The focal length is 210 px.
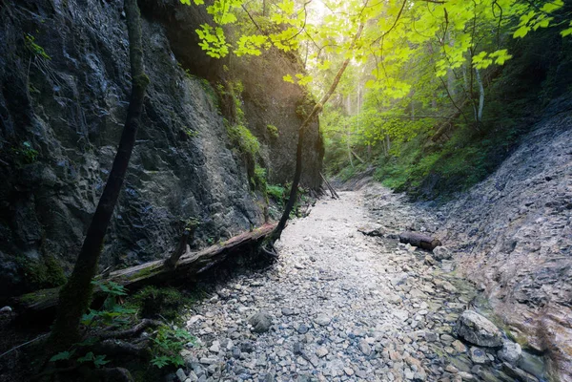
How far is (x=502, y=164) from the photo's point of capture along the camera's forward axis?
22.2 ft

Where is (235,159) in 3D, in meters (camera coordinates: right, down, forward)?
(-1.74, -1.08, 7.33)

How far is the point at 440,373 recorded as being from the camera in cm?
254

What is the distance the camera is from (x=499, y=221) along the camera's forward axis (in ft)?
16.0

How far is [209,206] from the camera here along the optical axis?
558cm

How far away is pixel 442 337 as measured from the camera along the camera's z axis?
304 centimetres

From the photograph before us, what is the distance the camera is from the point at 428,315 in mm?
3477

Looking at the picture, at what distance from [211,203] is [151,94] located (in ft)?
9.56

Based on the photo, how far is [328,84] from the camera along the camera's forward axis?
668 inches

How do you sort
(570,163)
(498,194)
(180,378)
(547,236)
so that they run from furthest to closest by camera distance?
(498,194)
(570,163)
(547,236)
(180,378)

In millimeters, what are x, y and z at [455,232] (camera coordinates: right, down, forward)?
(4771, 1169, 5926)

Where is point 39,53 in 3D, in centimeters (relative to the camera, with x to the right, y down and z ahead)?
(-343, -191, 293)

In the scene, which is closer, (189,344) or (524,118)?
(189,344)

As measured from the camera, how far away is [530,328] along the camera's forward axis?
2771 millimetres

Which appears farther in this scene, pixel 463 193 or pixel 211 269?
pixel 463 193

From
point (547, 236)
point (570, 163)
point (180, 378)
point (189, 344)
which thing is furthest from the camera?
point (570, 163)

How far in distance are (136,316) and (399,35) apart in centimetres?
550

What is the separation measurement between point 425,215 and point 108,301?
30.9ft

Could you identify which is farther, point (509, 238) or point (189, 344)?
point (509, 238)

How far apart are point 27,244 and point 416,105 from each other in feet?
88.6

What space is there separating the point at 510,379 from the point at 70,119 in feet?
22.2

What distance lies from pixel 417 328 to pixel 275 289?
2.56m

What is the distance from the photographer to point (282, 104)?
1366 centimetres
